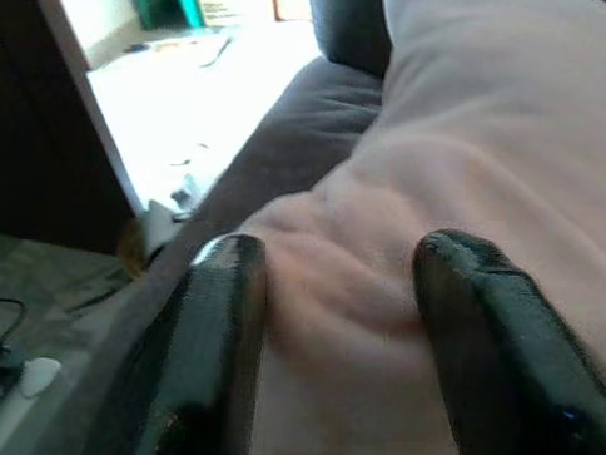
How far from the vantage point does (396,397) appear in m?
0.094

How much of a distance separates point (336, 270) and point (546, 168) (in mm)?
77

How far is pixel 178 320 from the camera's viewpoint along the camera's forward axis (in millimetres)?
67

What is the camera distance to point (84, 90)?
914mm

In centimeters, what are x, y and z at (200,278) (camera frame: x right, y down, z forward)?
(-1.5, 0.8, 7.7)

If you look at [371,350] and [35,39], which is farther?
[35,39]

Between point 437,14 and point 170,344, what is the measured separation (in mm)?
265

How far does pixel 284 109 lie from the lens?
21.08 inches

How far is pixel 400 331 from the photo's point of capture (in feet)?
0.318

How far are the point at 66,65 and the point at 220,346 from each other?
95.8 centimetres

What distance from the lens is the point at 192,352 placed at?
0.202 feet

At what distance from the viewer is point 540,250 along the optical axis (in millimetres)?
112

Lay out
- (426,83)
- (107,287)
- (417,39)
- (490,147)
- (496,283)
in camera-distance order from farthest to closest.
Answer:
(107,287) > (417,39) > (426,83) > (490,147) > (496,283)

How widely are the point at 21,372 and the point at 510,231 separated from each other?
591 mm

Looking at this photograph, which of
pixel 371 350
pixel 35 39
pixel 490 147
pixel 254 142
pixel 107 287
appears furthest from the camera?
pixel 107 287

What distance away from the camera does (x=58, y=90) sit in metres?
0.919

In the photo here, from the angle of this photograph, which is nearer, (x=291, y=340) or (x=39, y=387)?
(x=291, y=340)

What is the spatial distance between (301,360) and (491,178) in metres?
0.073

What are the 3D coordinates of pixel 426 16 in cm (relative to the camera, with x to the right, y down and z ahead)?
(7.0, -11.9, 28.2)

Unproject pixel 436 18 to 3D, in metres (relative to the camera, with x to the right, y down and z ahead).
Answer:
(0.072, -0.114, 0.271)

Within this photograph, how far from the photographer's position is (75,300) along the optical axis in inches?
43.46

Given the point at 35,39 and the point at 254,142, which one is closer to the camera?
the point at 254,142

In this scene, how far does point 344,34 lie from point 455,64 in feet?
1.246
